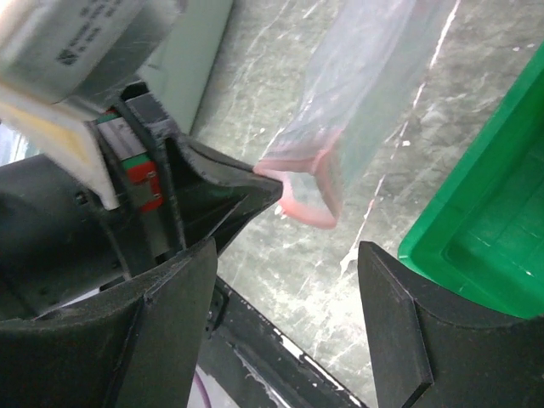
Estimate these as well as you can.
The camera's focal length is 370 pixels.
[request] In which horizontal direction in the image must the green tray seen at (478, 241) be moved to line up with the gripper?
[reply] left
[request] Does a forward translation of 0.05 m leave the gripper's fingertips short of the point level with the green tray seen at (478, 241)? Write 1 for yes and 0 for no.
[reply] 1
